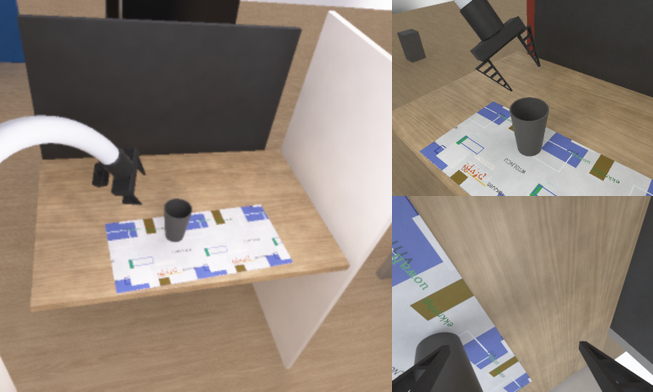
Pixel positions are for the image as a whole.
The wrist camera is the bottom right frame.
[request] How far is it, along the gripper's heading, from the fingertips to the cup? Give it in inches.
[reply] 2.1
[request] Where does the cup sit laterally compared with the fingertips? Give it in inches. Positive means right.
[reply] -2.6
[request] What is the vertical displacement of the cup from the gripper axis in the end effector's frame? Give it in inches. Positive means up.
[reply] -2.3
